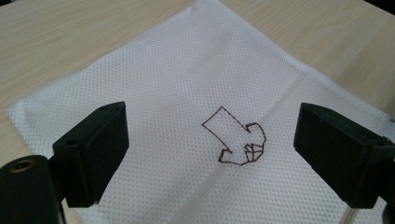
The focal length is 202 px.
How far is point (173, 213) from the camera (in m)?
0.176
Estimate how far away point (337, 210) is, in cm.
18.6
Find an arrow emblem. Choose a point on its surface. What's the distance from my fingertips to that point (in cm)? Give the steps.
Where the fingertips would meet: pixel (215, 123), depth ≈ 11.2 cm
Arrow emblem: pixel (235, 137), depth ≈ 21.5 cm
Ahead = object depth - fingertip depth = 21.5 - 11.2 = 10.3 cm
Right of the fingertips ≈ 3.1 cm
Down from the fingertips ≈ 2.1 cm
Total distance = √(ahead² + right² + down²) = √(10.3² + 3.1² + 2.1²) = 11.0 cm
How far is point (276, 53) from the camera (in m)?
0.287
